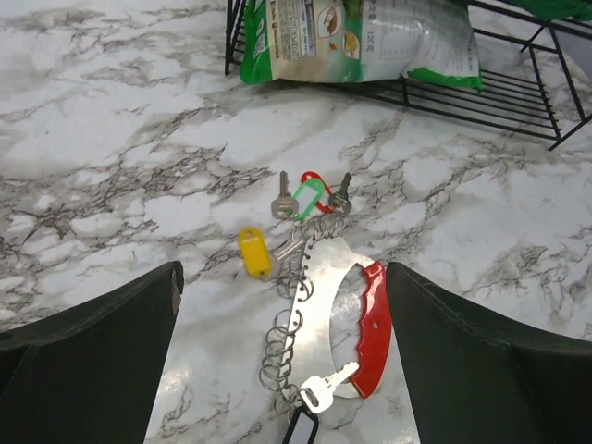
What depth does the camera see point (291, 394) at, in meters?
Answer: Close to 0.277 meters.
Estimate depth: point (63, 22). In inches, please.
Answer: It's about 15.5 inches away.
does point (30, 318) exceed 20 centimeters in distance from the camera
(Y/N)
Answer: Y
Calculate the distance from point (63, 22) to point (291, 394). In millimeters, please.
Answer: About 450 millimeters apart.
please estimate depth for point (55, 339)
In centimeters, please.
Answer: 7.4 centimeters.
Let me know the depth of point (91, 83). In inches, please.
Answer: Estimated at 14.4 inches.
